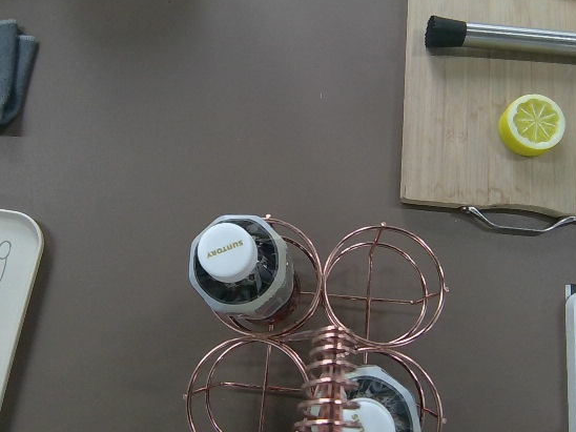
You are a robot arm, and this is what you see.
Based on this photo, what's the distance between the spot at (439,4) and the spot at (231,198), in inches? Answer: The distance of the spot at (439,4) from the spot at (231,198) is about 12.8 in.
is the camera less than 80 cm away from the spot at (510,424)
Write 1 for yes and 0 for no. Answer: 1
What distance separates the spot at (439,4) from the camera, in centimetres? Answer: The camera is separated from the spot at (439,4) by 56.0 cm.
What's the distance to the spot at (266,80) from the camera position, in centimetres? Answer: In camera coordinates, the spot at (266,80) has a depth of 53.7 cm.
